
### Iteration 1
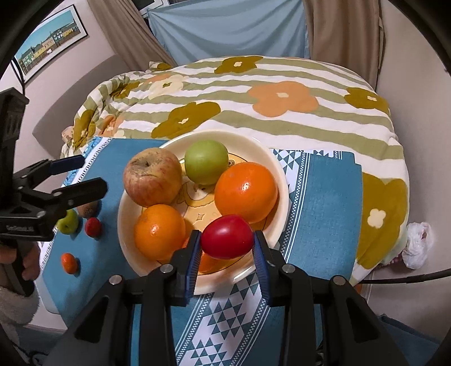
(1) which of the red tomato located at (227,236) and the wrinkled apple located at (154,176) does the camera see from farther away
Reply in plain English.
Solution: The wrinkled apple lies farther out.

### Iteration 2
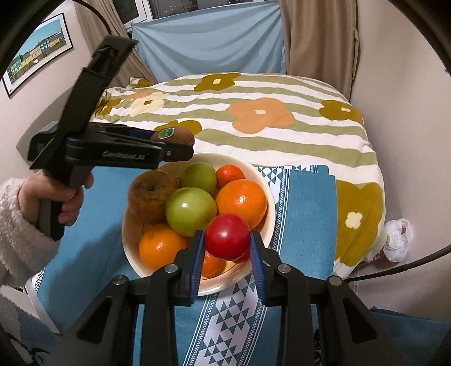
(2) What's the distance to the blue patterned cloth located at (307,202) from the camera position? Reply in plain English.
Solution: I'd say 216 mm.
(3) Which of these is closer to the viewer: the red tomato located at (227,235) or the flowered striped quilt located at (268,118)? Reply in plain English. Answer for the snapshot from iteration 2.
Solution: The red tomato sits closer.
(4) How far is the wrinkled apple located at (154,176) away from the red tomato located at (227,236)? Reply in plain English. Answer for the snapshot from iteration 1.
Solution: I get 104 mm.
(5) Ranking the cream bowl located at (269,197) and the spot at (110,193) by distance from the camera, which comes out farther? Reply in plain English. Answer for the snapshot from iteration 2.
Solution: It's the spot at (110,193).
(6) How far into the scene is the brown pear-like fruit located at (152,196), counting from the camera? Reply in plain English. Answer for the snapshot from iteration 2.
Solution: I'd estimate 184 mm.
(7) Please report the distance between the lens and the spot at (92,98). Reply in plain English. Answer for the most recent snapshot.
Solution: Somewhere near 85 mm.
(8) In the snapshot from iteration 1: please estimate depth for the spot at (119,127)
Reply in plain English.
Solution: Approximately 800 mm.
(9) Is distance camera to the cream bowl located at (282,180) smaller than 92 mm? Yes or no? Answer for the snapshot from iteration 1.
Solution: no
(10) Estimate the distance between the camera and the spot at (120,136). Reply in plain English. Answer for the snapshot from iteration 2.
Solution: 120 mm, roughly.
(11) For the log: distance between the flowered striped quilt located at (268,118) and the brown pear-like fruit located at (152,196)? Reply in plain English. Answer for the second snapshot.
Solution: Just about 600 mm.
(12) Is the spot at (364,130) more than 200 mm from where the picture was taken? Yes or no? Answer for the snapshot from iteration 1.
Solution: yes
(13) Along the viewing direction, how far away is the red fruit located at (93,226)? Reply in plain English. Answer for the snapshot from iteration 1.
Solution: It's about 207 mm away.
